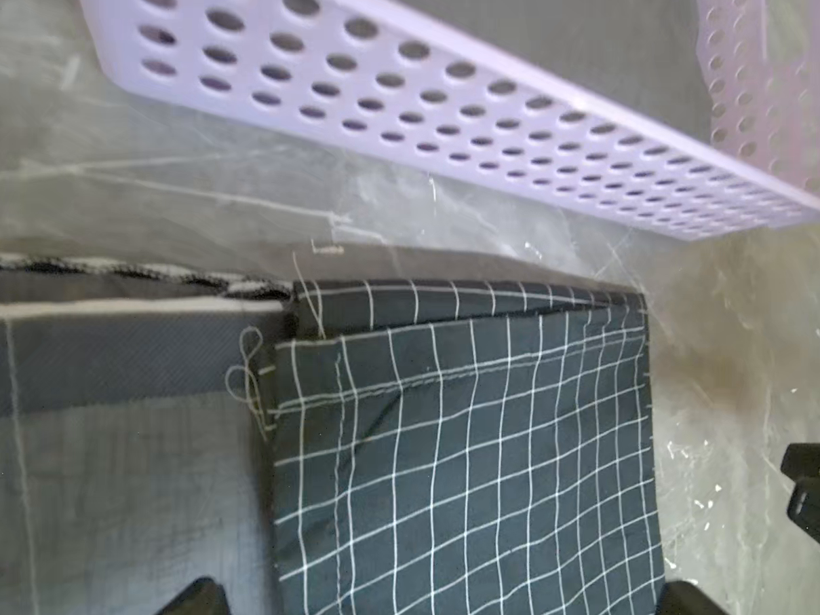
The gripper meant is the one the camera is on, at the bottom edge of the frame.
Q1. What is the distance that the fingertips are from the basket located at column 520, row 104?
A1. Roughly 13.4 cm.

